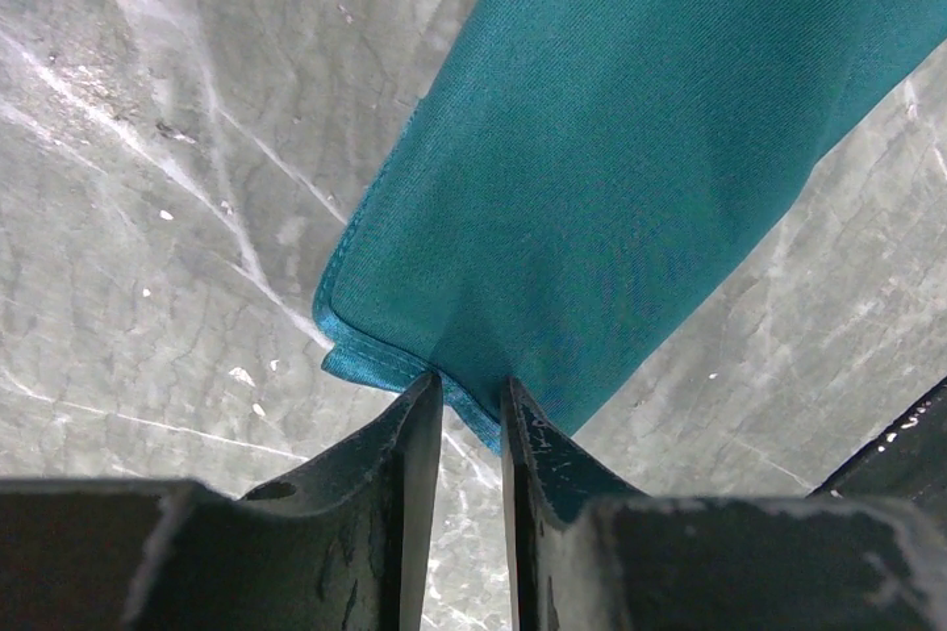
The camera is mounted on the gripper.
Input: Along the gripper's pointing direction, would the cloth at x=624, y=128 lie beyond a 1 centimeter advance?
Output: Yes
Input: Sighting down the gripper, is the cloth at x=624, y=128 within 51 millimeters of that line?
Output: No
